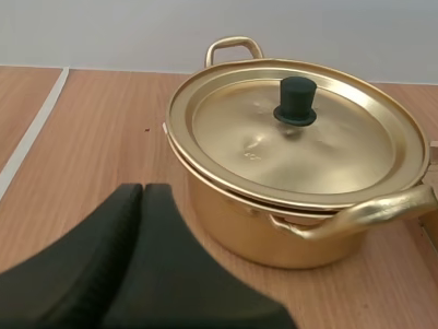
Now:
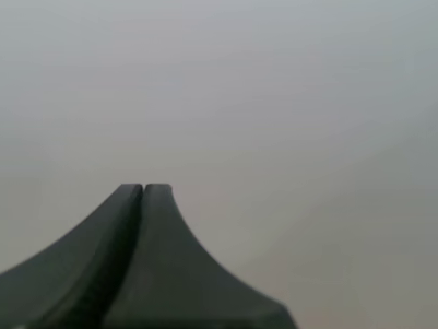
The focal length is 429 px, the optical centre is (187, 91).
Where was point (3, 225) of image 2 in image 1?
out of view
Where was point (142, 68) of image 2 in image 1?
out of view
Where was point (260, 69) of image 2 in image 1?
out of view
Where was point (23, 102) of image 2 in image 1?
out of view
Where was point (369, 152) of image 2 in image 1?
out of view
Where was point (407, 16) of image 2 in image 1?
out of view
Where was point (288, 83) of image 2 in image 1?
out of view
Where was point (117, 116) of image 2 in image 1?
out of view
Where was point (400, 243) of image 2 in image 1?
out of view
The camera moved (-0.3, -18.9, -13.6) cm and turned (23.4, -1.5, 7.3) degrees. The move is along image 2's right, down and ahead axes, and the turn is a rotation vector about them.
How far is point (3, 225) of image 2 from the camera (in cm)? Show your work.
Match in image 1: out of view, so can't triangulate
Estimated depth ≈ 57.3 cm
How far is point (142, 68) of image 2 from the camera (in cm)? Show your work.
Match in image 1: out of view, so can't triangulate
Estimated depth ≈ 52.5 cm
